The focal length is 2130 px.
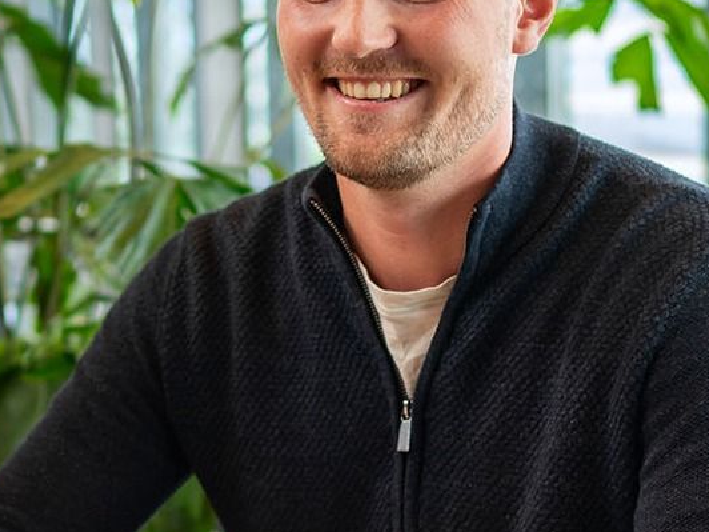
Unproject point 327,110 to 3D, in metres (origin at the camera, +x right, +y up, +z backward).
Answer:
(-0.02, 0.12, -1.61)

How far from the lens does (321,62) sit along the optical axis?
1618 mm

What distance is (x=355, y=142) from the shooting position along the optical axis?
1580 millimetres

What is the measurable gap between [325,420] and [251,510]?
10cm

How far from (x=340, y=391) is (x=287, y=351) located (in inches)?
2.3

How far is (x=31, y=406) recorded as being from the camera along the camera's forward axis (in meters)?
2.62

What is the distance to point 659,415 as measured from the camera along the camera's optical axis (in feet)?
4.71

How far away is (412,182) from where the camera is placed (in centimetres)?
159

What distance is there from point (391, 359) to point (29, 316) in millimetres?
1490

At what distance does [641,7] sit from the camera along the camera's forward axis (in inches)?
115

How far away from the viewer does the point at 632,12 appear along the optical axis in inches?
189

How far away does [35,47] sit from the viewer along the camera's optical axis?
2.88m

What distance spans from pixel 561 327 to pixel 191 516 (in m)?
1.19

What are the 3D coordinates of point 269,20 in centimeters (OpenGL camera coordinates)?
(-12, 33, -288)

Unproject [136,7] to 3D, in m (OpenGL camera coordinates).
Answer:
(-0.33, 0.39, -3.22)

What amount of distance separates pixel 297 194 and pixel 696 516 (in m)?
0.46

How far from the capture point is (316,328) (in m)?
1.63

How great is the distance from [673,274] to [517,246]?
14 cm
